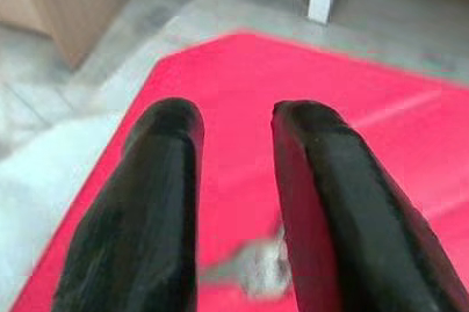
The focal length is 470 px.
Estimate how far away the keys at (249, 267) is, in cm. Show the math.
Real span: about 2.2 cm
Edges: (238, 248), (269, 299)
Span in pixels = sqrt((269 - 238)^2 + (299 - 248)^2) = 60 px
Distance from the camera = focal length * real span / span in pixels = 470 * 2.2 / 60 = 17.2 cm
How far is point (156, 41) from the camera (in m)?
0.858
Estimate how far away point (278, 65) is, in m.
0.257
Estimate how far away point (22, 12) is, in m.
0.737
